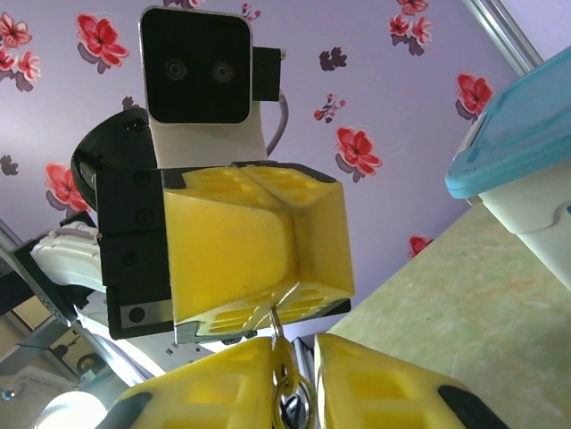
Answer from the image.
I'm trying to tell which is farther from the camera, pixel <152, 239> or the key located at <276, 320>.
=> pixel <152, 239>
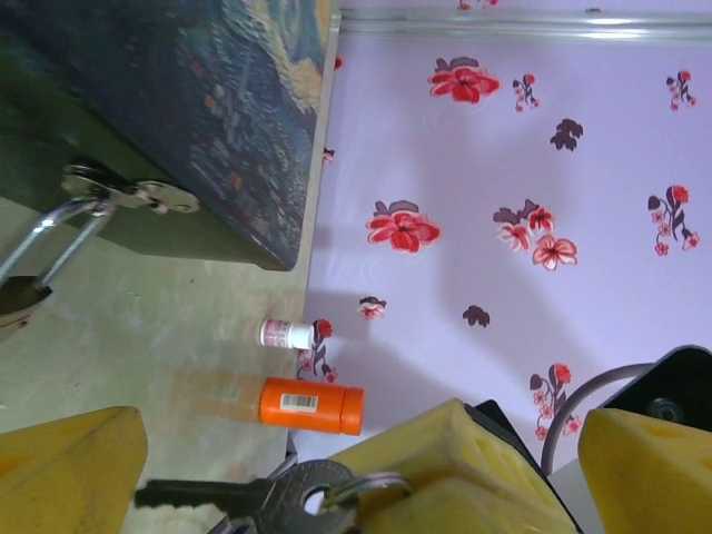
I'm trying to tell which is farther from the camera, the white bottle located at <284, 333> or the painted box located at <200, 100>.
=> white bottle
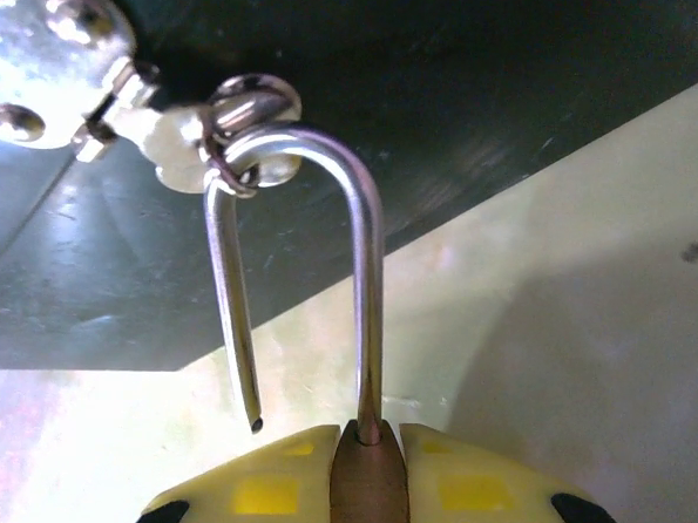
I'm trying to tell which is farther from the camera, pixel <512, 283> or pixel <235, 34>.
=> pixel <512, 283>
